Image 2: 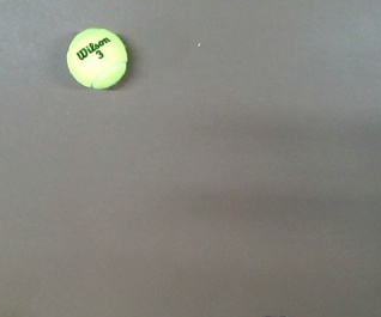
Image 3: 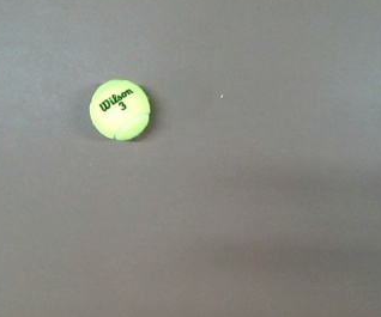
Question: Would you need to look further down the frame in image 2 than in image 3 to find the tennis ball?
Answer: no

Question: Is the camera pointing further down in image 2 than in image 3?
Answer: yes

